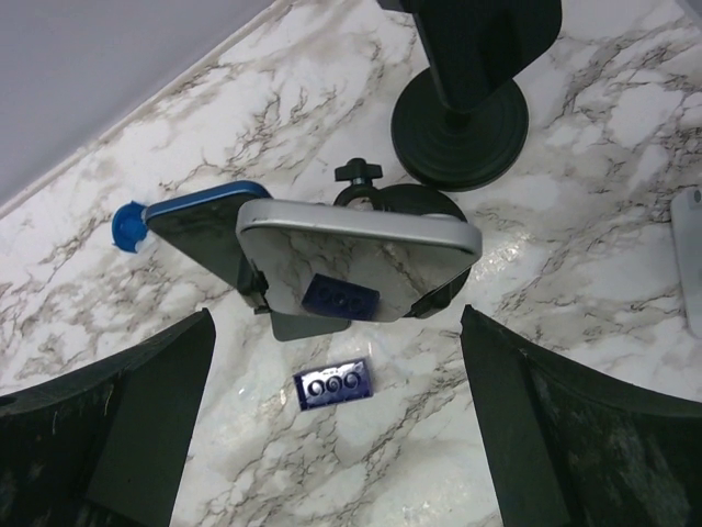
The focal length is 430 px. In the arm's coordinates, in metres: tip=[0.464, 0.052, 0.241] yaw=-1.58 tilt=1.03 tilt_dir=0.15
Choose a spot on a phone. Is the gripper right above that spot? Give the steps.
Phone: pixel (400, 257)
Where the gripper would land: (412, 323)
Offset right in the picture ~ 0.026 m, ignoring height (the point only appears left of the landing spot because of the viewpoint)
Offset up in the picture ~ 0.019 m
Picture right, in the arm's axes = (cos(yaw), sin(yaw)) = (cos(-1.58), sin(-1.58)) = (-0.009, -1.000)
Picture up, in the arm's axes = (-sin(yaw), cos(yaw)) = (1.000, -0.009)
Move = offset right * picture right + offset up * picture up = 0.026 * (-0.009, -1.000) + 0.019 * (1.000, -0.009) = (0.019, -0.026) m
New position = tip + move = (0.464, 0.052) + (0.019, -0.026) = (0.483, 0.026) m
Distance to move = sqrt(0.019**2 + (-0.026)**2) = 0.032 m
Lined up (within 0.02 m)? 0.032 >= 0.02, so no
